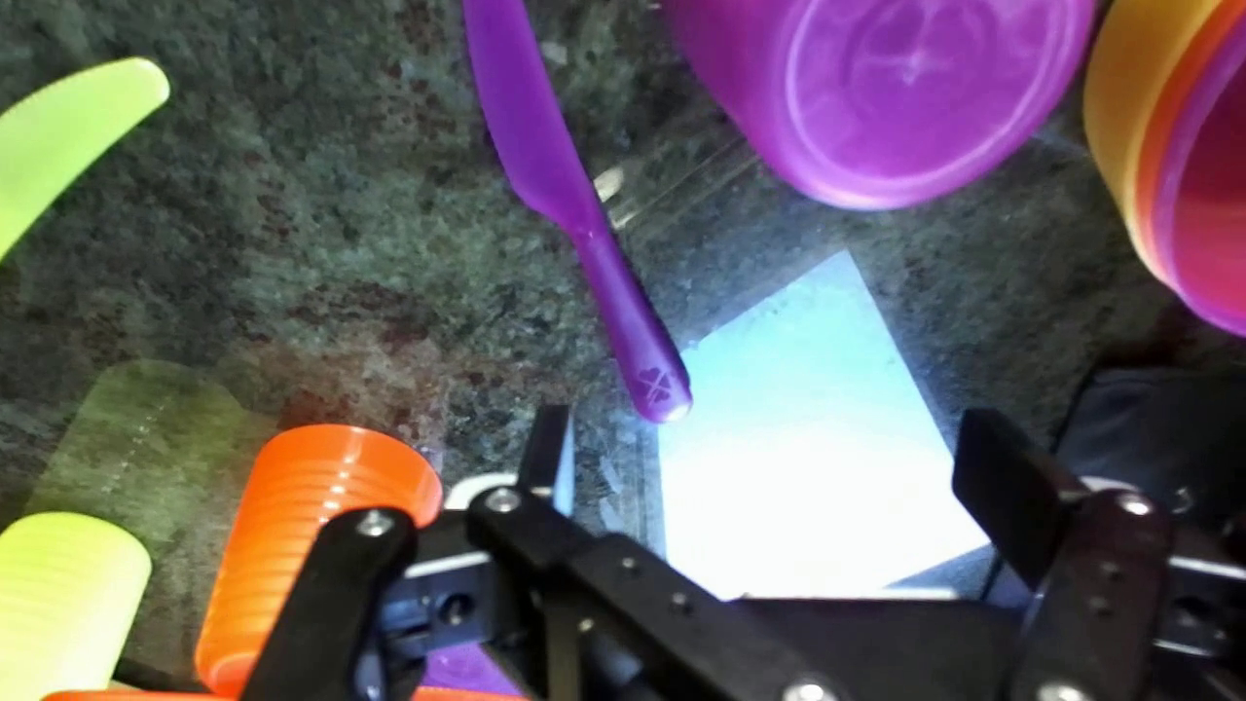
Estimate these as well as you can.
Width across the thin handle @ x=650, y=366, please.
1.7 cm
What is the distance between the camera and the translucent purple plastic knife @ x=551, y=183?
21.4 cm
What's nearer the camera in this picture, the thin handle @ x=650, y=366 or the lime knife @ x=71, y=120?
the lime knife
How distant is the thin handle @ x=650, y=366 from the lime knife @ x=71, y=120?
18.7 cm
